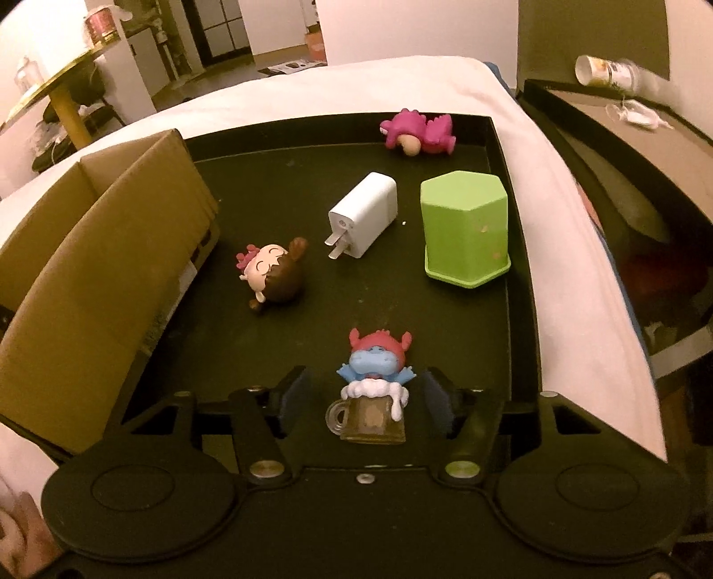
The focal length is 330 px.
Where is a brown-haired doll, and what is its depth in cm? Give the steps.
Location: (271, 270)
Endpoints: (270, 244), (279, 302)
Size in pixels = √((279 − 270)² + (302 − 244)²) = 59 px
Physical size ≈ 3.4 cm
Depth = focal length × physical size ÷ size in pixels = 330 × 3.4 ÷ 59 = 19.0 cm
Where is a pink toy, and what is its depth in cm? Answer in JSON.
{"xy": [409, 129], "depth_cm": 24.5}
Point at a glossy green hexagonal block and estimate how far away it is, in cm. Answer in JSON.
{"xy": [464, 205], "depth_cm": 14.7}
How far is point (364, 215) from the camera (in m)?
0.186
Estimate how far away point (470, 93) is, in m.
0.325
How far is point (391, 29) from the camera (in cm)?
101.5
